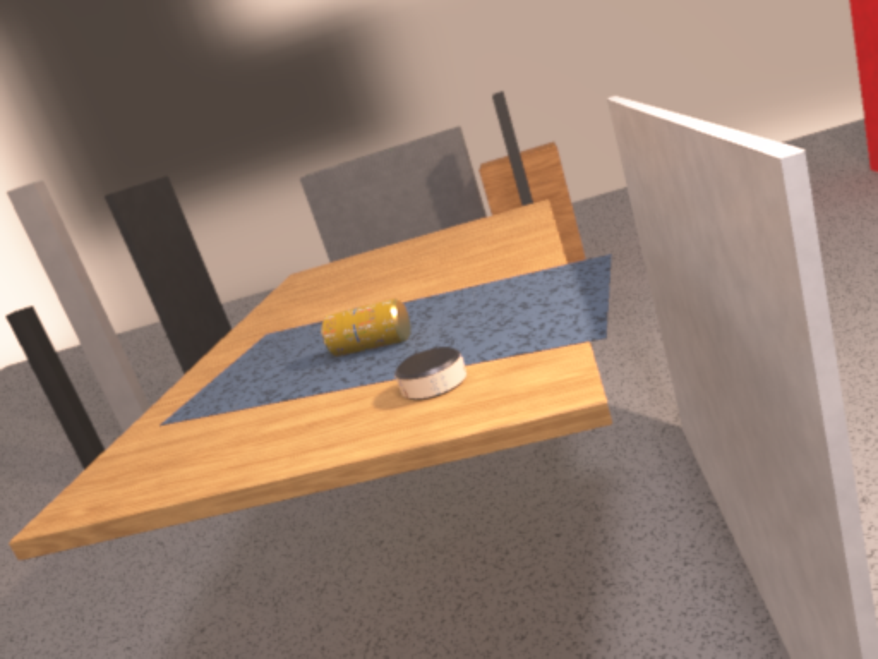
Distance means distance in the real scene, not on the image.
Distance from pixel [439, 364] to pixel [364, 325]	245 millimetres
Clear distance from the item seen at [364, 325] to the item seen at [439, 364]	141 millimetres
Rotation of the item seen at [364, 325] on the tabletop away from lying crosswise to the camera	11°
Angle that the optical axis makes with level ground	17°
